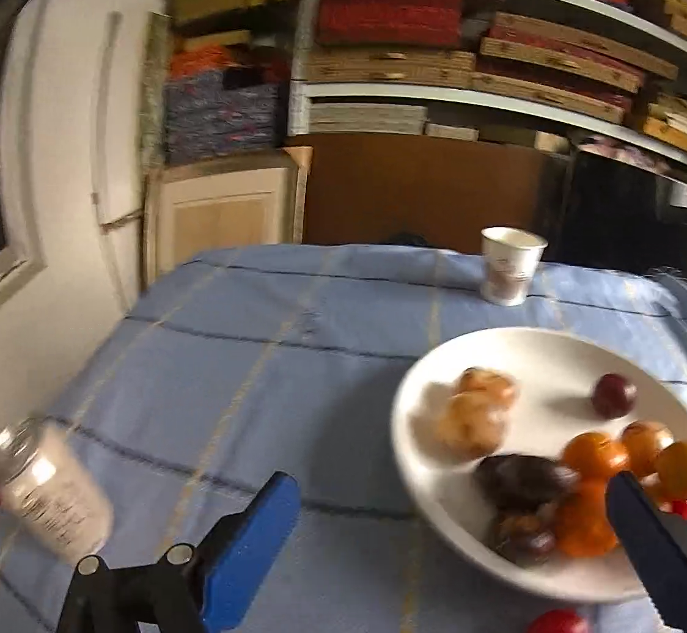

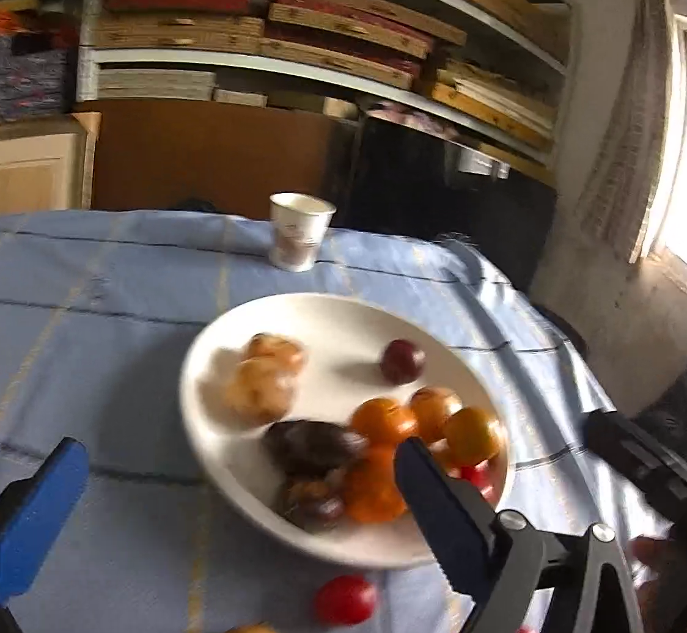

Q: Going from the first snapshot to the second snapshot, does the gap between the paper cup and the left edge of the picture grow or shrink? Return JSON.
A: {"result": "shrink"}
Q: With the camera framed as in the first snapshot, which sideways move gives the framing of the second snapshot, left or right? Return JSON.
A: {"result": "right"}
